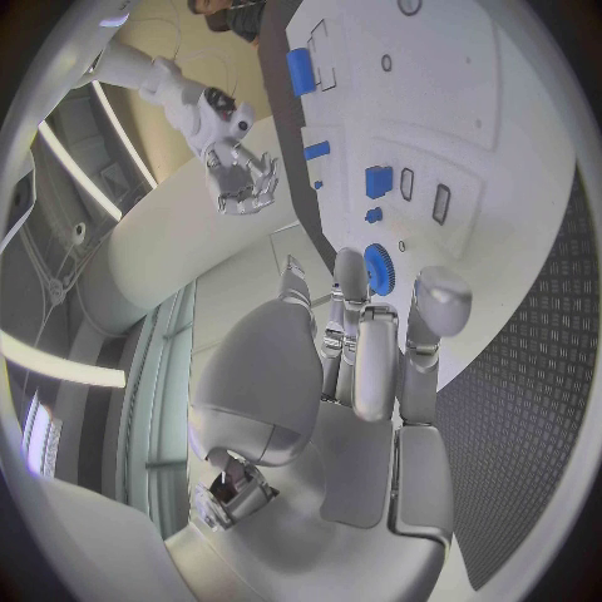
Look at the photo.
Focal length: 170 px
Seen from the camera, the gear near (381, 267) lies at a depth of 18.9cm.
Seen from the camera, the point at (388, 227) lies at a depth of 16.8cm.
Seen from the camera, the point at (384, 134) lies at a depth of 11.8cm.
